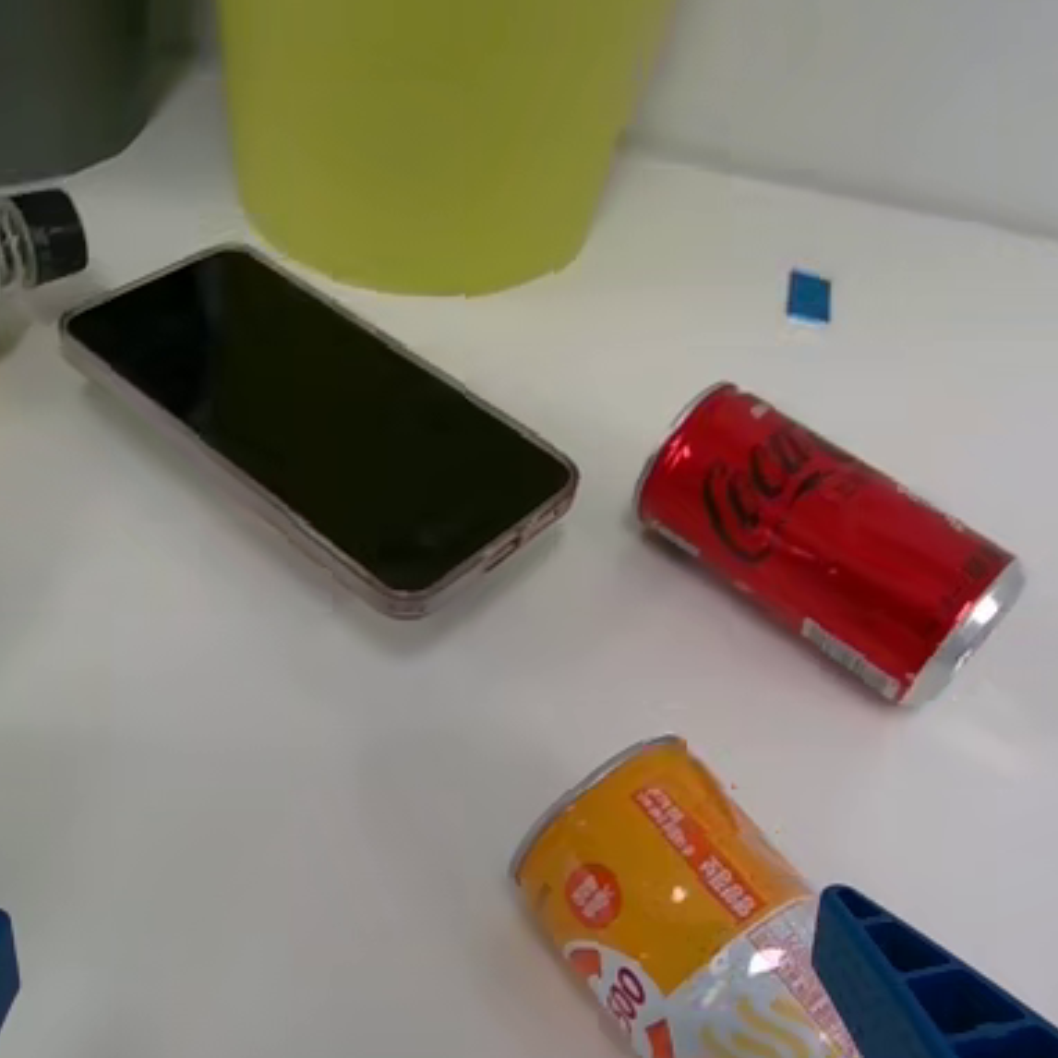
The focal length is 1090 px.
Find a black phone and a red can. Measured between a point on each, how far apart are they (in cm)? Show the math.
Black phone: pixel (405, 486), depth: about 31.0 cm
Red can: pixel (857, 566), depth: about 30.3 cm
Offset in the image plane: about 12.8 cm
Depth offset = 31.0 - 30.3 = 0.7 cm
Distance = sqrt(offset in the image plane^2 + depth offset^2) = sqrt(12.8^2 + 0.7^2) = 12.8 cm
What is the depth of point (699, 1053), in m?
0.213
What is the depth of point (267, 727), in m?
0.298
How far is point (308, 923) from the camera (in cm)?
26.2
